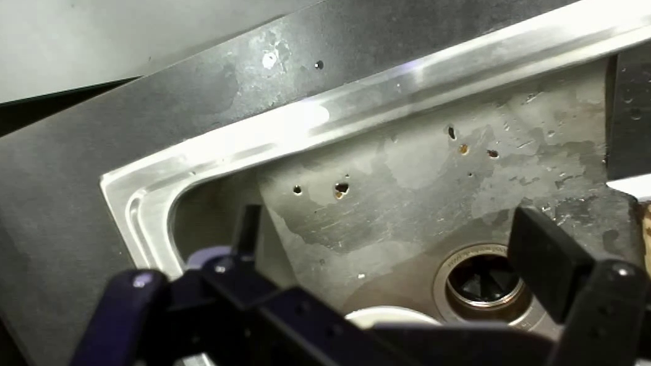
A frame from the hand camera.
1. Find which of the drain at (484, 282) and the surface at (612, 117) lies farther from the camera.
drain at (484, 282)
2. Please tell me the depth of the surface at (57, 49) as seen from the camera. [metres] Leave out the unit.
1.290
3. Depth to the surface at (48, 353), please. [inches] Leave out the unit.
17.7
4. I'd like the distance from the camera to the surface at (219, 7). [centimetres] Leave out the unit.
116.9
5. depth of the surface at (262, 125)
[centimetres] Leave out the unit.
32.5
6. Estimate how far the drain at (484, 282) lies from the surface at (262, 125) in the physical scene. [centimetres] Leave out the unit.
35.2
